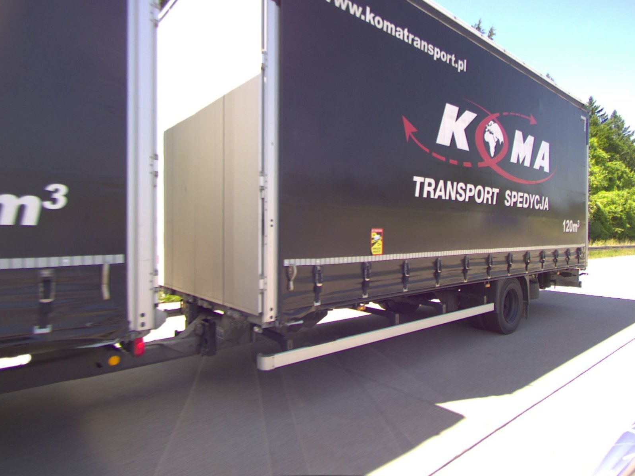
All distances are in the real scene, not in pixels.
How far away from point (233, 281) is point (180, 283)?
73 cm

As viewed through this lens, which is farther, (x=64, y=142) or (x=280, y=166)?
(x=64, y=142)

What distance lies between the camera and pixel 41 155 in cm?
1060

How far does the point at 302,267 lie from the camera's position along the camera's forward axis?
3.42m

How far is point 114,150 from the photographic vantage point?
11.3 m

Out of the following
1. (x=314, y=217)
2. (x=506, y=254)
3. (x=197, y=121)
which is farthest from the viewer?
(x=506, y=254)

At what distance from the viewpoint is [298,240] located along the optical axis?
3483 mm

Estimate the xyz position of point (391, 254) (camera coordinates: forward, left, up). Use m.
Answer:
(3.88, -0.73, -0.16)

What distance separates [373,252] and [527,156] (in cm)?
371

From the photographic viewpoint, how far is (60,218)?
10.2 meters

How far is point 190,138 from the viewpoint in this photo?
366 centimetres

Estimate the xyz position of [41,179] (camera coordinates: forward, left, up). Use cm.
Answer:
(1060, 737, 150)

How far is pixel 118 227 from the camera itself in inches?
436

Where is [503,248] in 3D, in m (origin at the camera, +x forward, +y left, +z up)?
(5.47, -2.60, -0.15)

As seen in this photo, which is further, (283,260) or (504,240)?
(504,240)

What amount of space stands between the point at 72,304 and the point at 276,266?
554 cm

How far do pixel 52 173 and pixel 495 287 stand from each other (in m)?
11.2

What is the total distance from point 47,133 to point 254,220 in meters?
10.1

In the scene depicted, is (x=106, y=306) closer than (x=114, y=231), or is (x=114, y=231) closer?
(x=106, y=306)

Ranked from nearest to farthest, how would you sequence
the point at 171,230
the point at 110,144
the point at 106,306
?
the point at 171,230
the point at 106,306
the point at 110,144

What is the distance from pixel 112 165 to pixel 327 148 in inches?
382

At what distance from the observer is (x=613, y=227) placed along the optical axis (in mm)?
38842

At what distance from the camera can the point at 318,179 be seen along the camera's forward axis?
336 centimetres
